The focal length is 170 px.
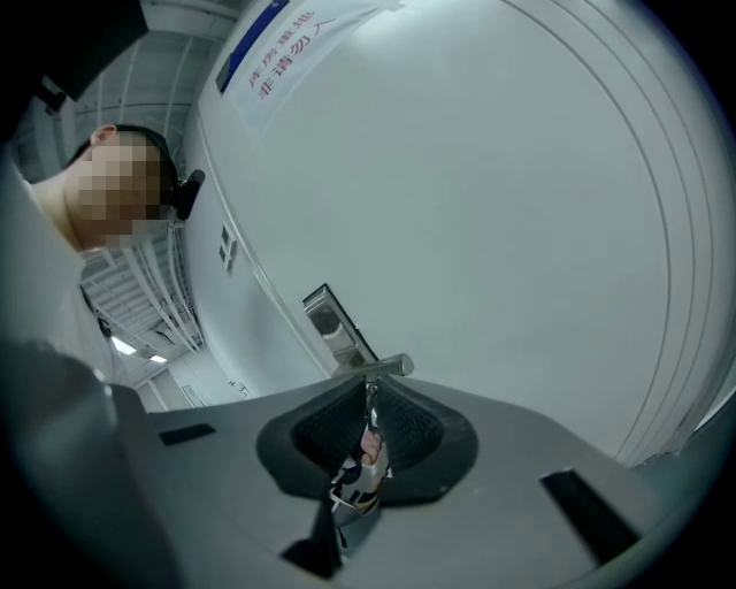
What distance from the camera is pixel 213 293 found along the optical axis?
88.3 cm

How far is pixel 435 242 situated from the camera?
0.584 feet

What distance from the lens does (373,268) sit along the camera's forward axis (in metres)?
0.228

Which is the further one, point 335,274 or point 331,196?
point 335,274

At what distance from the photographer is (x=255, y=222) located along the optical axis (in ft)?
1.118

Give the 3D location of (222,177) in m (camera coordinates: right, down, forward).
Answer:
(-0.441, -0.346, 0.377)

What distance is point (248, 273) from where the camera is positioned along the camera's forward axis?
1.545 feet

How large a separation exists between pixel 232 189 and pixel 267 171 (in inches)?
7.82

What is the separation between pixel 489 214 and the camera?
141 millimetres

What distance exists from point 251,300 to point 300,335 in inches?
10.97

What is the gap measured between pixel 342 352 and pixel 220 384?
4.868 metres

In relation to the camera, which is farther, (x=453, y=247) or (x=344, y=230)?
(x=344, y=230)

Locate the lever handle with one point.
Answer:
(389, 367)

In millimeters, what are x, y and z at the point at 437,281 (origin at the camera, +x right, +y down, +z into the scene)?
(80, -12, 192)

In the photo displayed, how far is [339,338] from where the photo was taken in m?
0.288

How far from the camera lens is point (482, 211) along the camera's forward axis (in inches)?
5.65

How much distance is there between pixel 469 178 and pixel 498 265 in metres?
0.091

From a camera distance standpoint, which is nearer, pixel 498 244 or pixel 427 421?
pixel 427 421
